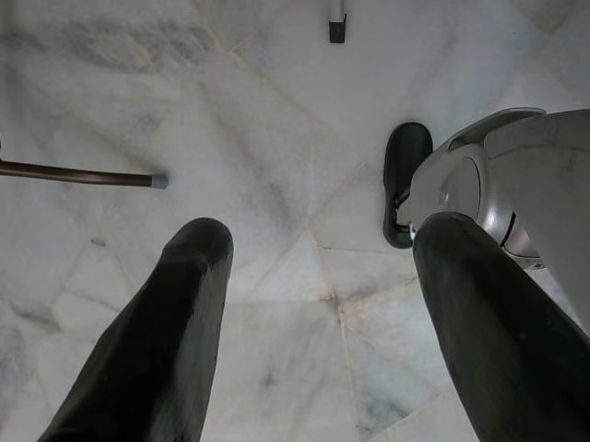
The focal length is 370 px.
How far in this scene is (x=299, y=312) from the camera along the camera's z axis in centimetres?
66.7

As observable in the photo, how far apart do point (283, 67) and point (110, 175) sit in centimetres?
32.8

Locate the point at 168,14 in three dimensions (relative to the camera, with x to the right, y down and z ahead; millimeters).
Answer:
(-208, -335, 587)

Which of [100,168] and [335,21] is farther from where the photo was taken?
[100,168]

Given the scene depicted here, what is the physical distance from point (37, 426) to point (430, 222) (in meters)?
1.090

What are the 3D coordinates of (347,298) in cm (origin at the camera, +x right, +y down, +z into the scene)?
(8.9, 13.7, 64.7)

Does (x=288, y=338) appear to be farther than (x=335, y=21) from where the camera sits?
Yes

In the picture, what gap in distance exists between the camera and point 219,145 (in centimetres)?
62.4

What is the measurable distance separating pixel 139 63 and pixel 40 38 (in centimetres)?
19.1

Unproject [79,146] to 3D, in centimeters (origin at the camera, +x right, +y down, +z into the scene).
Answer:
(-39.9, -13.7, 66.8)

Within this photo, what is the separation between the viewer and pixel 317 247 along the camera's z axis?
637 millimetres

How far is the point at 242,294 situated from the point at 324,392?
0.803ft

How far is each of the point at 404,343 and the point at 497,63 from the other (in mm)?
476

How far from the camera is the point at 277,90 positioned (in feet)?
1.933

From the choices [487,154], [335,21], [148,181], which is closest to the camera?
[487,154]

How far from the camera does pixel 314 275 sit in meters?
0.648

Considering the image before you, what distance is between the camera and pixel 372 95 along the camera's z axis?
1.872 ft

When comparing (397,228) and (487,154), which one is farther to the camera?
(397,228)

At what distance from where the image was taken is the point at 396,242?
1.951ft

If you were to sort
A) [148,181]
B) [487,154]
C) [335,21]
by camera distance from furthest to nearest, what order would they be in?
[148,181] > [335,21] > [487,154]

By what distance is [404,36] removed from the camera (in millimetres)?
546

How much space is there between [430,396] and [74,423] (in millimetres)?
717

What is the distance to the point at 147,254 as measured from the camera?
693 millimetres
